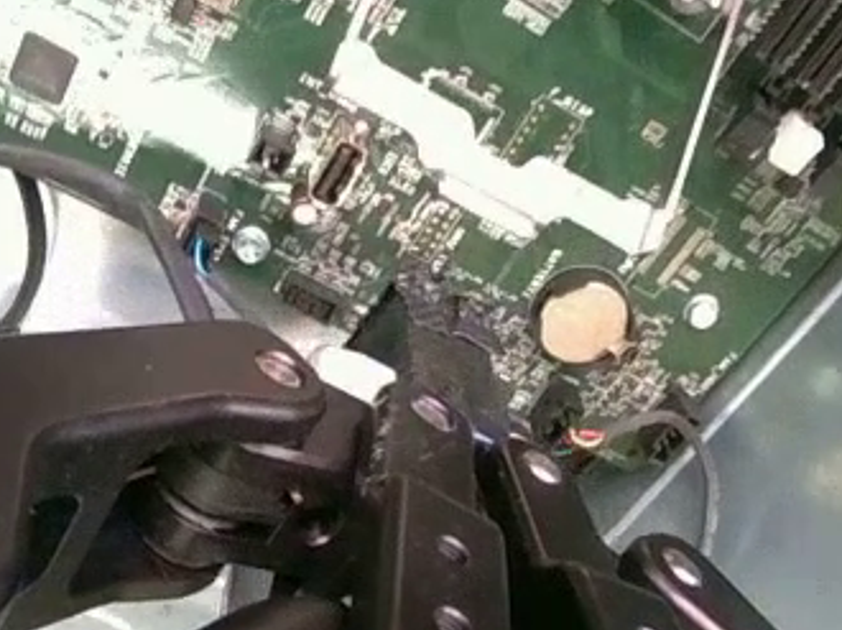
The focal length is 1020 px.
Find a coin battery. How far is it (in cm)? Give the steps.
Pixel: (583, 312)
Endpoints: (531, 317), (634, 317)
Size in the image = 634 - 531 = 103 px
Real size ≈ 2.2 cm
Depth = focal length * real size / size in the image = 1020 * 2.2 / 103 = 21.8 cm
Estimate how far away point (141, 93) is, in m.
0.20
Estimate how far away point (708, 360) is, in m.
0.23
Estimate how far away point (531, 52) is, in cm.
19.4
